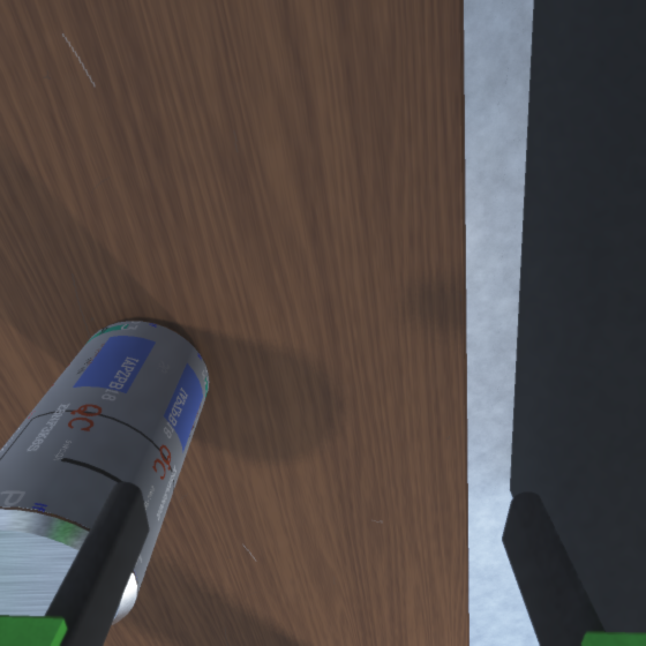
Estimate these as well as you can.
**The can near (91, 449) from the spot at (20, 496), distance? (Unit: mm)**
26 mm

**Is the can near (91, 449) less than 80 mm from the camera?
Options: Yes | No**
No

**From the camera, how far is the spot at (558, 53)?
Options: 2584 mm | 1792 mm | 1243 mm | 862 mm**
862 mm

